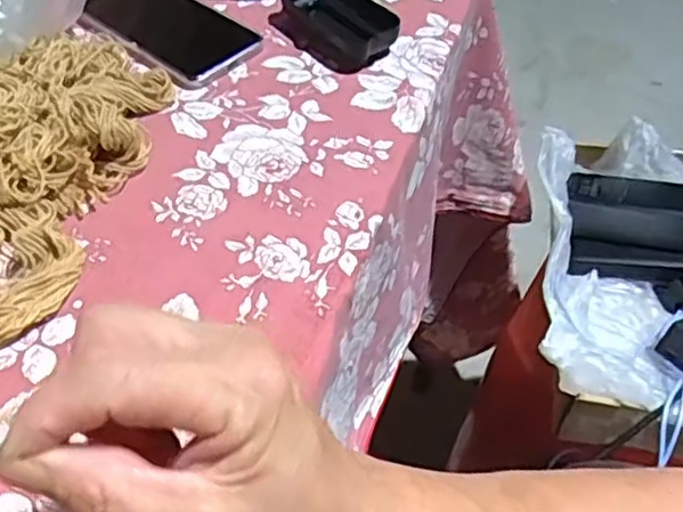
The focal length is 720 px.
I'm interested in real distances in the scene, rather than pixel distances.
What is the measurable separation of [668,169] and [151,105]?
1.784 ft

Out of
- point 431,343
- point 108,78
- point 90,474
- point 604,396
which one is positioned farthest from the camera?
point 431,343

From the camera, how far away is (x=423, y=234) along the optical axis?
607 millimetres

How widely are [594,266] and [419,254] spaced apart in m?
0.247

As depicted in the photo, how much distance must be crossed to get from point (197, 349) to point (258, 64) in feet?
1.280

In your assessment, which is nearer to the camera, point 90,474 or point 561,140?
point 90,474

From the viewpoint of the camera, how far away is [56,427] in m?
0.200

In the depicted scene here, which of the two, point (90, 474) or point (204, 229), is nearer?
point (90, 474)

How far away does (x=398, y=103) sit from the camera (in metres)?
0.524

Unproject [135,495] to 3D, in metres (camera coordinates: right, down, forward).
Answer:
(-0.059, 0.068, 0.205)

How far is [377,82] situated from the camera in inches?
21.22

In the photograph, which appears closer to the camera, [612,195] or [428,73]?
[428,73]

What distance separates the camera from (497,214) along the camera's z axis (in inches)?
31.87

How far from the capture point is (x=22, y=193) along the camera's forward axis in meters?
0.441

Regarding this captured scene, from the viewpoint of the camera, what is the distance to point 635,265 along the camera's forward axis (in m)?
0.750

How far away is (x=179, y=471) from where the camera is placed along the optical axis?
0.211 m

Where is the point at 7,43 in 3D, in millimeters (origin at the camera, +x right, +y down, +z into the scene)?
(-227, -144, 476)

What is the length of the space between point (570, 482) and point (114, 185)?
0.327 meters

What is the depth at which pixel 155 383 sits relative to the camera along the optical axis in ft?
0.658

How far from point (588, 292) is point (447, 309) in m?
0.347

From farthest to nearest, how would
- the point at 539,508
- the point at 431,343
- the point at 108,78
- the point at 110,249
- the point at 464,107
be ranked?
1. the point at 431,343
2. the point at 464,107
3. the point at 108,78
4. the point at 110,249
5. the point at 539,508

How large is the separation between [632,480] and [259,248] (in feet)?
0.769

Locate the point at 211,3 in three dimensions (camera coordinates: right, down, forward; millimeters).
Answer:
(-114, -221, 619)
